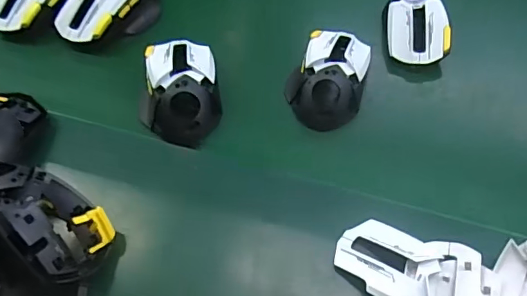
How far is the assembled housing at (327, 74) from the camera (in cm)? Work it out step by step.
Edge pixels: (338, 31), (314, 130)
Actual size ~ 10.0 cm
Apparent size = sqrt((338 - 314)**2 + (130 - 31)**2) = 102 px
Focal length ~ 490 px
Depth = focal length * actual size / apparent size = 490 * 10.0 / 102 = 48.0 cm
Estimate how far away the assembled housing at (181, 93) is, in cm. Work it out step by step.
Edge pixels: (181, 39), (181, 146)
Actual size ~ 10.2 cm
Apparent size = 146 - 39 = 107 px
Depth = focal length * actual size / apparent size = 490 * 10.2 / 107 = 46.7 cm
